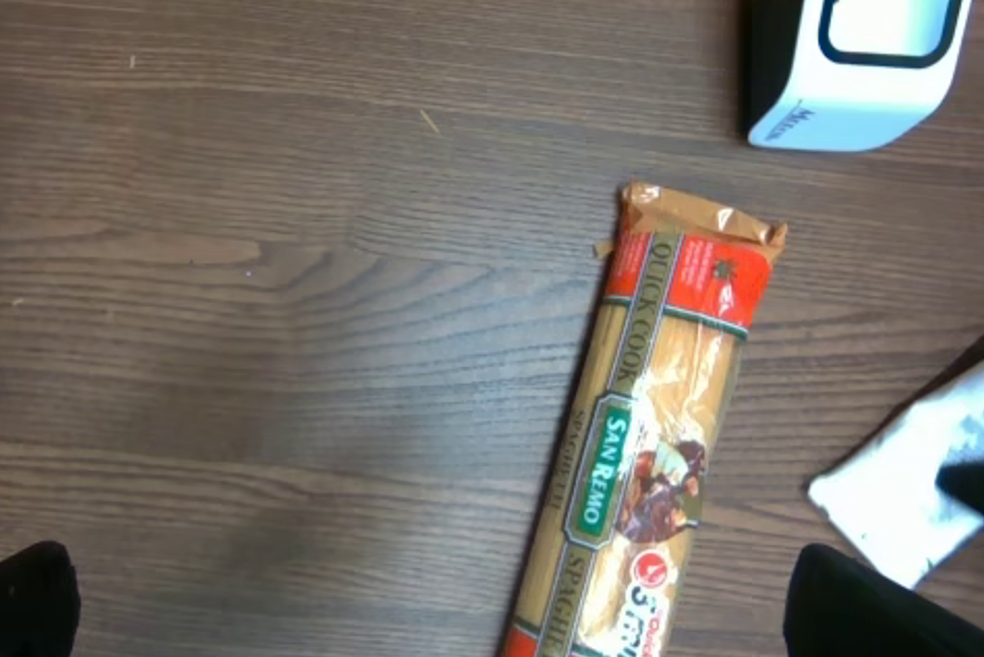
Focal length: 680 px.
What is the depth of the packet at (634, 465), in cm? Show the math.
True size ≈ 7.5 cm
Endpoints: (560, 446), (702, 484)
Size in pixels = √((702 - 560)² + (484 - 446)²) = 147 px
Distance = focal length · true size / size in pixels = 680 · 7.5 / 147 = 34.7 cm
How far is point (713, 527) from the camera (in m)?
0.388
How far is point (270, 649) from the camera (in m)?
0.365
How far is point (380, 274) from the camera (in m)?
0.387
